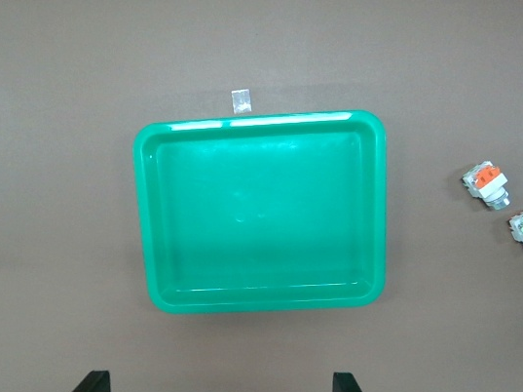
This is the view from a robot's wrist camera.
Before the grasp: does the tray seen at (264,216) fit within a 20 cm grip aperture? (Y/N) N
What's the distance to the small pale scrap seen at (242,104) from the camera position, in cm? Roughly 51.0 cm
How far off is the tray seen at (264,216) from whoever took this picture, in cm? Roughly 53.7 cm
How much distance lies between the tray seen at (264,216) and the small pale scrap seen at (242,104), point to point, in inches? Roughly 6.1 in
